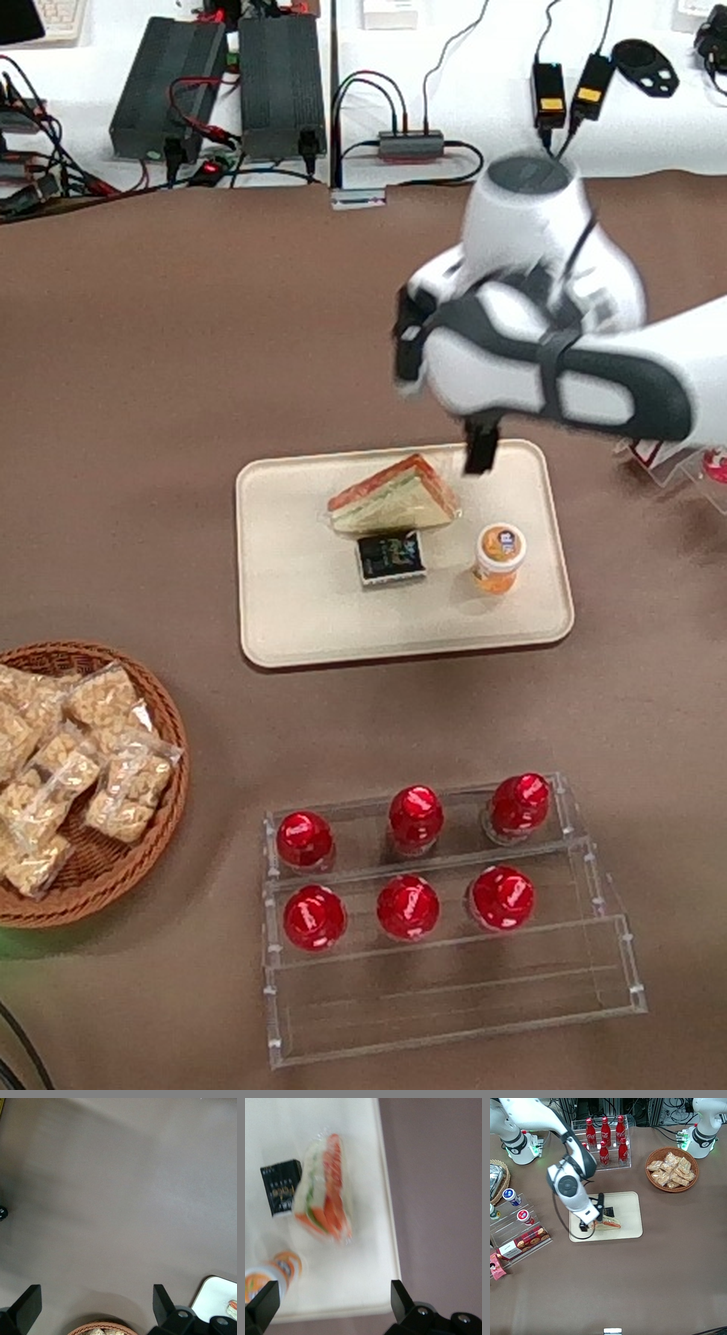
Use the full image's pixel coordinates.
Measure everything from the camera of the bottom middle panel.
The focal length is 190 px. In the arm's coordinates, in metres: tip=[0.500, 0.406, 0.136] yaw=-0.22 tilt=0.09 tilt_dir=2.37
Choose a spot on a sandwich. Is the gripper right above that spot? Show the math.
Sandwich: at (324, 1196)
Spot straight below the gripper: (350, 1244)
Offset right in the image ≈ -0.017 m
Offset up in the image ≈ 0.071 m
Image right, in the arm's axes = (cos(yaw), sin(yaw)) = (cos(-0.22), sin(-0.22)) = (0.976, -0.218)
Image up, in the arm's axes = (-sin(yaw), cos(yaw)) = (0.218, 0.976)
Move = offset right × image right + offset up × image up = -0.017 × (0.976, -0.218) + 0.071 × (0.218, 0.976) = (-0.001, 0.073) m
Goal = tip + move = (0.500, 0.406) + (-0.001, 0.073) = (0.499, 0.479) m
Length of the move = √((-0.001)² + 0.073²) = 0.073 m
Lined up (within 0.02 m)? 0.073 ≥ 0.02, so no
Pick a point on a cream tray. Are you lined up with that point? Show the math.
Cream tray: at (248, 1127)
Spot straight below the gripper: (350, 1244)
Offset right in the image ≈ -0.151 m
Offset up in the image ≈ 0.180 m
Image right, in the arm's axes = (cos(yaw), sin(yaw)) = (cos(-0.22), sin(-0.22)) = (0.976, -0.218)
Image up, in the arm's axes = (-sin(yaw), cos(yaw)) = (0.218, 0.976)
Move = offset right × image right + offset up × image up = -0.151 × (0.976, -0.218) + 0.180 × (0.218, 0.976) = (-0.108, 0.209) m
Goal = tip + move = (0.500, 0.406) + (-0.108, 0.209) = (0.392, 0.615) m
Length of the move = √((-0.108)² + 0.209²) = 0.235 m
Lined up (within 0.02 m)? 0.235 ≥ 0.02, so no
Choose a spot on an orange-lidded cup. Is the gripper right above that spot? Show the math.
Orange-lidded cup: at (267, 1275)
Spot straight below the gripper: (350, 1244)
Offset right in the image ≈ -0.088 m
Offset up in the image ≈ -0.018 m
Image right, in the arm's axes = (cos(yaw), sin(yaw)) = (cos(-0.22), sin(-0.22)) = (0.976, -0.218)
Image up, in the arm's axes = (-sin(yaw), cos(yaw)) = (0.218, 0.976)
Move = offset right × image right + offset up × image up = -0.088 × (0.976, -0.218) + (-0.018) × (0.218, 0.976) = (-0.090, 0.002) m
Goal = tip + move = (0.500, 0.406) + (-0.090, 0.002) = (0.410, 0.408) m
Length of the move = √((-0.090)² + 0.002²) = 0.090 m
Lined up (within 0.02 m)? 0.090 ≥ 0.02, so no
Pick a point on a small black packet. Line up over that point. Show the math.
Small black packet: at (281, 1188)
Spot straight below the gripper: (350, 1244)
Offset right in the image ≈ -0.091 m
Offset up in the image ≈ 0.086 m
Image right, in the arm's axes = (cos(yaw), sin(yaw)) = (cos(-0.22), sin(-0.22)) = (0.976, -0.218)
Image up, in the arm's axes = (-sin(yaw), cos(yaw)) = (0.218, 0.976)
Move = offset right × image right + offset up × image up = -0.091 × (0.976, -0.218) + 0.086 × (0.218, 0.976) = (-0.070, 0.104) m
Goal = tip + move = (0.500, 0.406) + (-0.070, 0.104) = (0.430, 0.510) m
Length of the move = √((-0.070)² + 0.104²) = 0.125 m
Lined up before the move (within 0.02 m)? 0.125 ≥ 0.02, so no
